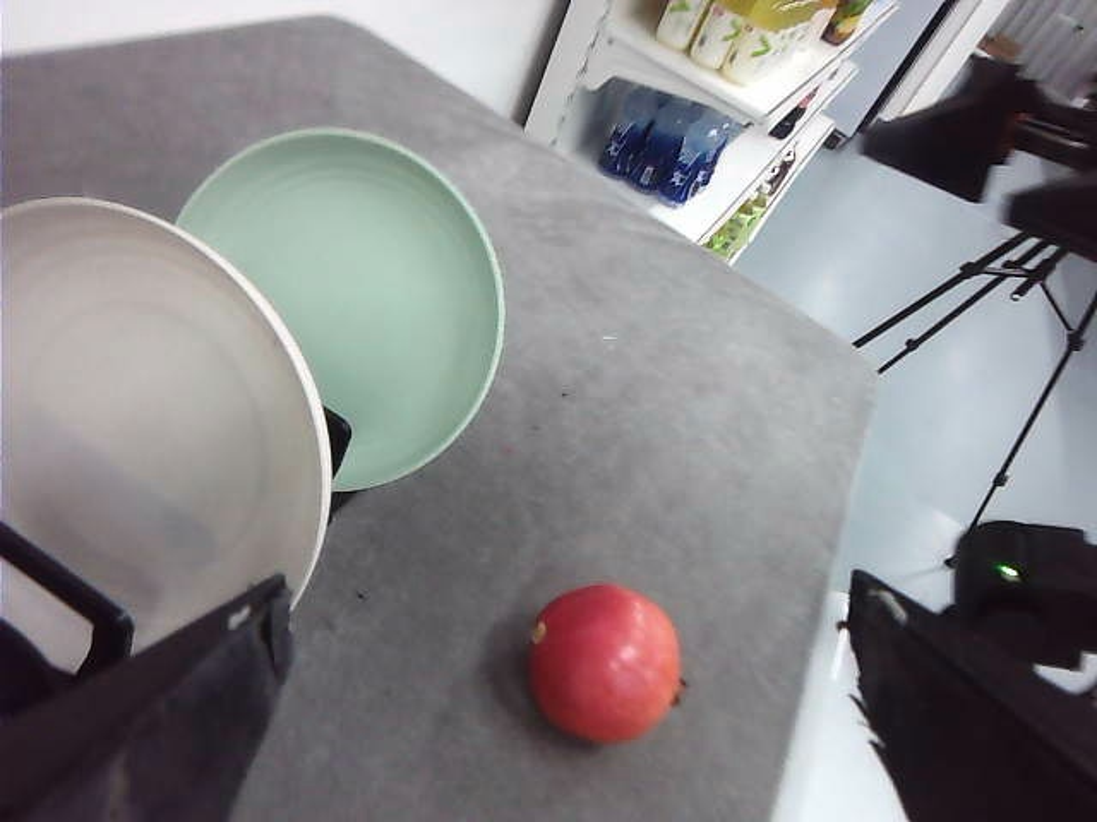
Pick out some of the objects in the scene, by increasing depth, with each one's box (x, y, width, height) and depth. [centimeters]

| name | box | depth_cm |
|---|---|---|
| red pomegranate | [530, 584, 154, 159] | 39.2 |
| light green plate | [177, 128, 327, 362] | 46.1 |
| white shelf | [583, 0, 315, 130] | 153.4 |

